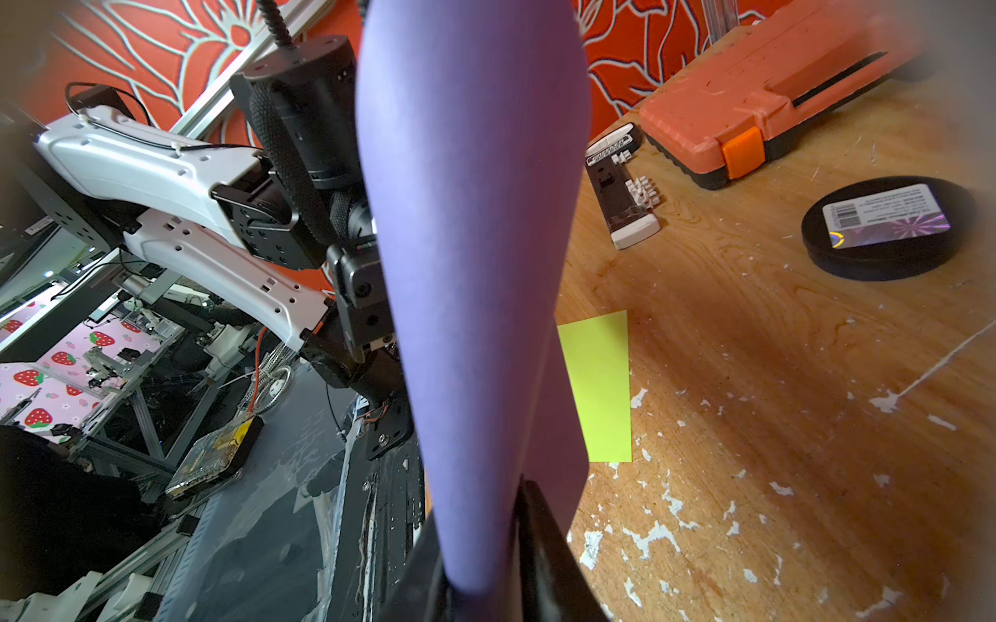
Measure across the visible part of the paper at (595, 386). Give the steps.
Actual size: about 14.1 cm
Endpoints: (592, 318), (600, 462)
Size in the image = sqrt((600 - 592)^2 + (462 - 318)^2) = 144 px
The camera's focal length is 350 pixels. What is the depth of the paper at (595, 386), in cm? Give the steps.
Depth = focal length * actual size / size in the image = 350 * 14.1 / 144 = 34.3 cm
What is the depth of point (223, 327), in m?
1.210
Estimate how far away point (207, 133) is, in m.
0.573
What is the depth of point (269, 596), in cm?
39.7
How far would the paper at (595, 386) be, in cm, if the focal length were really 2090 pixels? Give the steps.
Depth = focal length * actual size / size in the image = 2090 * 14.1 / 144 = 204.6 cm
